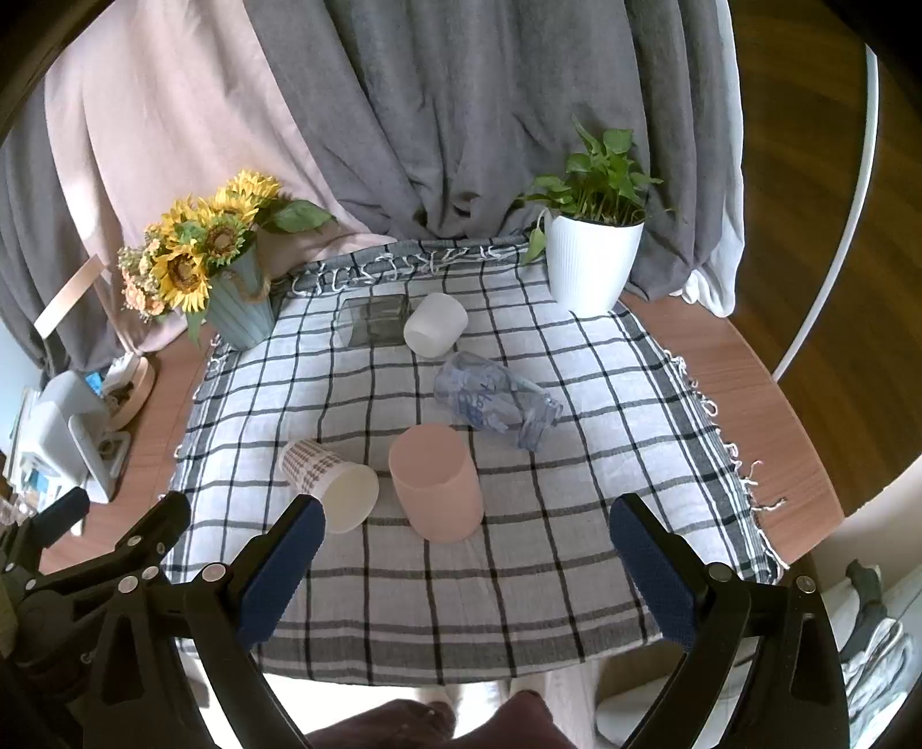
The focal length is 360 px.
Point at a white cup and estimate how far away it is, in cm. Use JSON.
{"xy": [437, 323], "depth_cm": 42.3}
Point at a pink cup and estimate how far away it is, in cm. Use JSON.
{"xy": [430, 461], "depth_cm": 24.4}
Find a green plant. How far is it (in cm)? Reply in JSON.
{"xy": [616, 190], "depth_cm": 33.8}
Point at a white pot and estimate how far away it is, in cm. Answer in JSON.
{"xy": [590, 258], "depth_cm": 41.5}
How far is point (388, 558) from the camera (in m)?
0.30
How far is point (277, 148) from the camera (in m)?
0.40
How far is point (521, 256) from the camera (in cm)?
58.7
